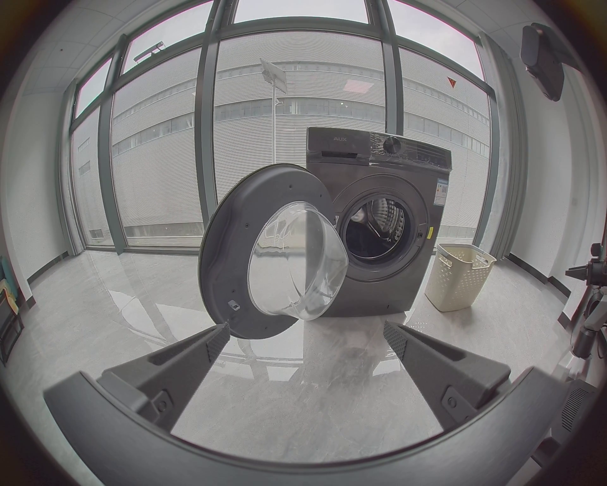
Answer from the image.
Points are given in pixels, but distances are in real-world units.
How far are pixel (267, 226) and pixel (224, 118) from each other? Measured point to point, pixel (267, 226) and pixel (224, 118) are 131.7 cm apart.
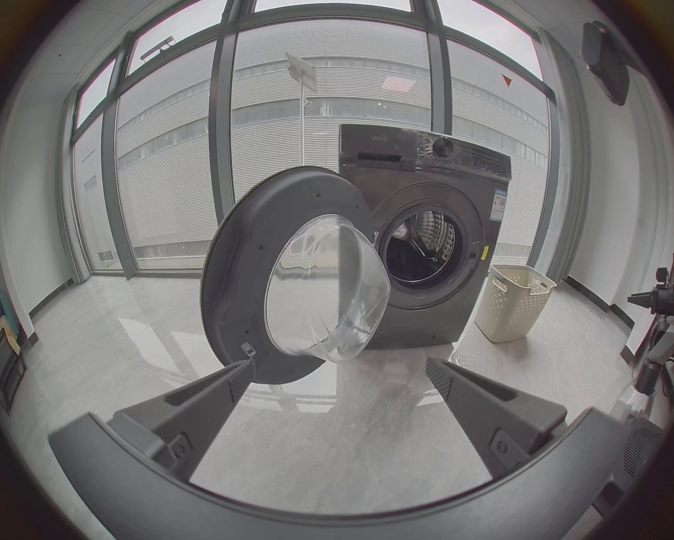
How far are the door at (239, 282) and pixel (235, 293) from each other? Measured point to point, the door at (239, 282) and pixel (235, 293) are 1.5 cm apart.
